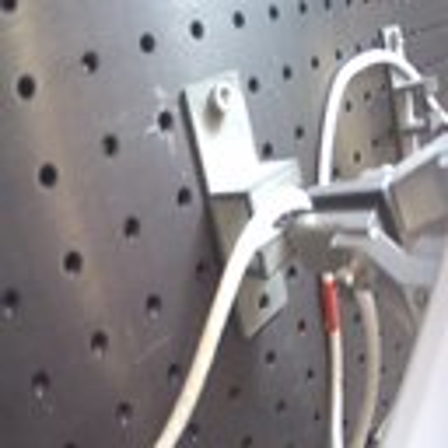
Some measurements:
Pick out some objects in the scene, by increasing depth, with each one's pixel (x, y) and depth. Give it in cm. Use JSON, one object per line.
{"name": "silver metal bracket", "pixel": [236, 183], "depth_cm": 14.7}
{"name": "silver metal bracket", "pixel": [404, 92], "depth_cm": 25.3}

